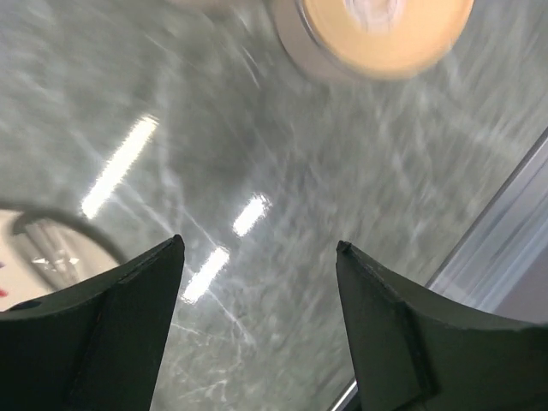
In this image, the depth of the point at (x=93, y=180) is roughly 0.247 m.
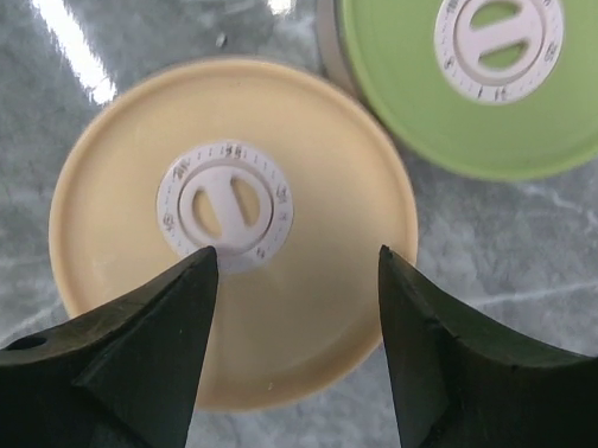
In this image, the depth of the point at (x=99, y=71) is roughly 0.199 m.
